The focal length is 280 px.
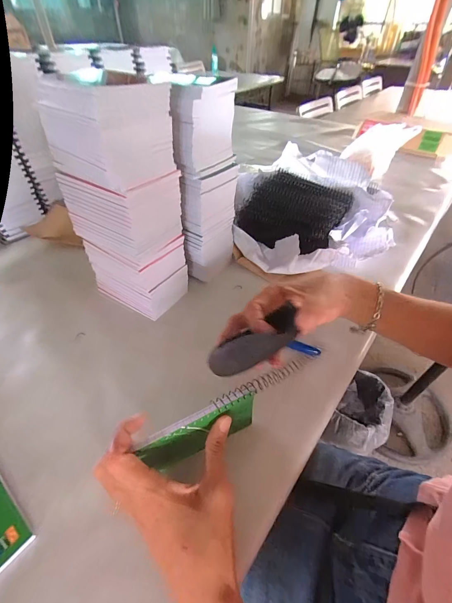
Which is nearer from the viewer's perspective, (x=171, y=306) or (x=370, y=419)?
(x=171, y=306)

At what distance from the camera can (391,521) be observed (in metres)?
0.320

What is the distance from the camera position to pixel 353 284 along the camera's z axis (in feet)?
1.043

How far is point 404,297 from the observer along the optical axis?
1.101 feet

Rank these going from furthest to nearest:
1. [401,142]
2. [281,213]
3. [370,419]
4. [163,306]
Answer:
[370,419] > [401,142] > [281,213] > [163,306]

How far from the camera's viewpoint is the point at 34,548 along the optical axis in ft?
0.783

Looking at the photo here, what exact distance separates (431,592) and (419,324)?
0.235 meters

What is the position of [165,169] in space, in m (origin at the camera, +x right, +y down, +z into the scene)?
(-0.068, -0.150, 0.321)

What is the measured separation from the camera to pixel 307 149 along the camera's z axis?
0.973 m

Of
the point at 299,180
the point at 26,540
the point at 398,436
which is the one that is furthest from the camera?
the point at 398,436

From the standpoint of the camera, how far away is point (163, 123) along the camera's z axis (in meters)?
0.288

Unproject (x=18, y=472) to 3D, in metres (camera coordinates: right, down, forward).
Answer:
(-0.201, 0.166, 0.274)

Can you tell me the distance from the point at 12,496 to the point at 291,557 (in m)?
0.343

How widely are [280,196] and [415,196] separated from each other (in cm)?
43.3

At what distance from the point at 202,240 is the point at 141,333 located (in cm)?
16.3

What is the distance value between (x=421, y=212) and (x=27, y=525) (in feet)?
2.774

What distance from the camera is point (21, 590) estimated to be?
222 millimetres

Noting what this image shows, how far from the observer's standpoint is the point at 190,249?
0.449 metres

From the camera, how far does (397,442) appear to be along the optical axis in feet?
3.382

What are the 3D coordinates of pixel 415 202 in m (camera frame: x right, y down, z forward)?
(0.458, -0.239, 0.684)

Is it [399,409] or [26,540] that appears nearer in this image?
[26,540]

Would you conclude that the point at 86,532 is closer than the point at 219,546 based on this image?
No

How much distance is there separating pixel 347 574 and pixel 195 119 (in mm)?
544
